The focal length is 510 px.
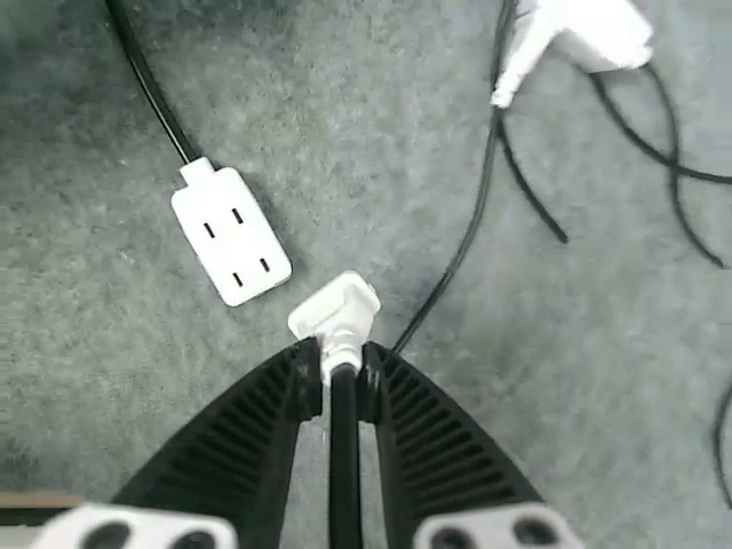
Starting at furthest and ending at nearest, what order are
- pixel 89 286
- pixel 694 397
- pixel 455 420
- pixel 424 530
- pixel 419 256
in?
pixel 694 397
pixel 419 256
pixel 89 286
pixel 455 420
pixel 424 530

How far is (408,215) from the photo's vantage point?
236 millimetres

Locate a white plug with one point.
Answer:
(334, 304)

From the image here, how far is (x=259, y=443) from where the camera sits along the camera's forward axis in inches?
3.64

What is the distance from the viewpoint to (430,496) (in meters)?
0.084

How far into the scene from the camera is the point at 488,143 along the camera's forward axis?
9.34 inches

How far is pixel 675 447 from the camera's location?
11.66 inches

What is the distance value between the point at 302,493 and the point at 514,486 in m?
0.189

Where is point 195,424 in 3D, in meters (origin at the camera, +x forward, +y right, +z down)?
(0.094, -0.033, 0.027)

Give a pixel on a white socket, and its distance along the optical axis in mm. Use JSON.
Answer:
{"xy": [229, 235], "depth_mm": 200}

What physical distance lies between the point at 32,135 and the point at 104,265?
5.6 cm

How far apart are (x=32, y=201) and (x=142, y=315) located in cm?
6.0

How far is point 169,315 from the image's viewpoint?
8.66 inches

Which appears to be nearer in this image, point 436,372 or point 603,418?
point 436,372

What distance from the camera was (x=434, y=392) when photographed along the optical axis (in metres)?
0.109

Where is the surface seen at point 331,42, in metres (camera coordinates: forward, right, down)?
(0.216, -0.019, -0.097)

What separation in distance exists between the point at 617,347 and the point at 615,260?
0.047 metres

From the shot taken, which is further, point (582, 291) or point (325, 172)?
point (582, 291)

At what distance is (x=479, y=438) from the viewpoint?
94mm
